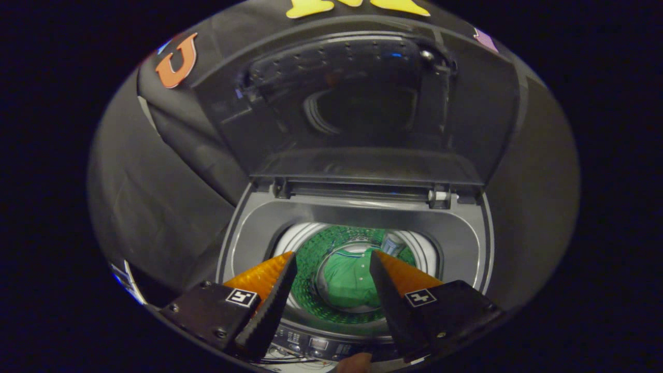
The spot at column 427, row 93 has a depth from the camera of 4.7 inches.
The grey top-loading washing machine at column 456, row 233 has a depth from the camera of 6.9 inches.
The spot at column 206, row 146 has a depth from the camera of 23.3 inches.
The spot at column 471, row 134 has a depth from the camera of 5.5 inches.
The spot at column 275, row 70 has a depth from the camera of 4.6 inches.
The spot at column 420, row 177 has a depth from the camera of 8.3 inches.
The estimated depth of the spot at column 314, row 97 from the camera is 5.9 inches.
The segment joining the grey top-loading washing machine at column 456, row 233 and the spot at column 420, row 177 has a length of 4.1 inches.
